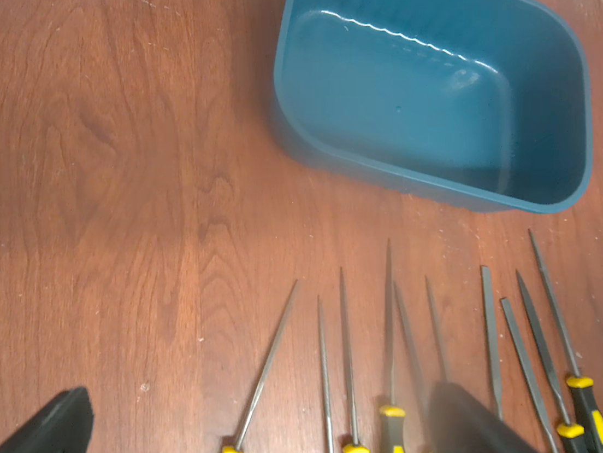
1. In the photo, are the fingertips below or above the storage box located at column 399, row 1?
below
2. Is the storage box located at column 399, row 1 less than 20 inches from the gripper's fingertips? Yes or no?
yes
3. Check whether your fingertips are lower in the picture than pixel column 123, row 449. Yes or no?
no
